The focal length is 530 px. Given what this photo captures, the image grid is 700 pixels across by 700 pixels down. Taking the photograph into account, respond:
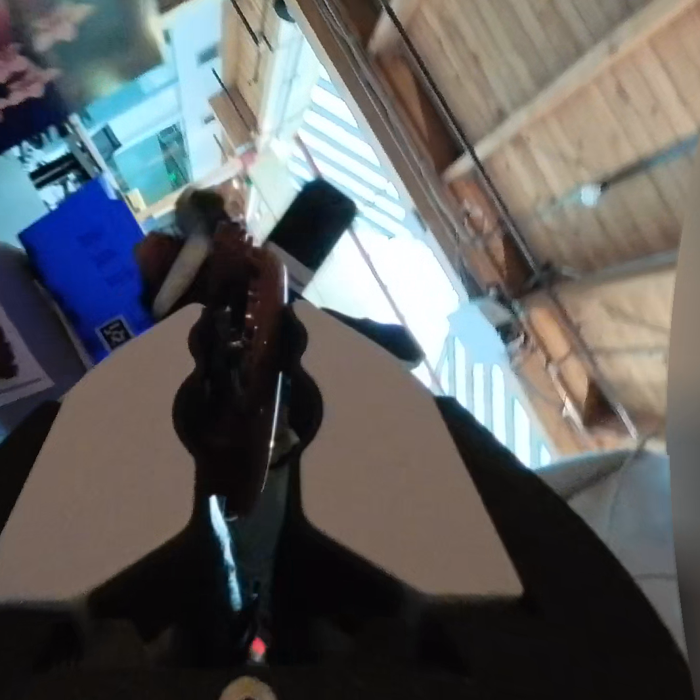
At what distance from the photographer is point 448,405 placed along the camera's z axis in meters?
0.098

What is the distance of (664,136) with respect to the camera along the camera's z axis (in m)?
3.224

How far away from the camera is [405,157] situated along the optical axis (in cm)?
451.3

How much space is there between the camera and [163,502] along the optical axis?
2.82 inches

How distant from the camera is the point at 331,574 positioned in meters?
0.071

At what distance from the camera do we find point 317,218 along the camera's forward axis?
344mm

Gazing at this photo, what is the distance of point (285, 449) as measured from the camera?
8.23 inches

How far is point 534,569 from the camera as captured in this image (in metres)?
0.072

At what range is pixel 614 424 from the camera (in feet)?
15.507

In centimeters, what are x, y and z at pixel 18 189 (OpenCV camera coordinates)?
(-42.7, -20.6, 60.6)

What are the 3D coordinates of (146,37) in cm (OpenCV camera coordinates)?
(-13.6, -20.7, 32.8)

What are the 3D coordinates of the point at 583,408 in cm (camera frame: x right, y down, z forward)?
(183.7, 47.8, 483.5)
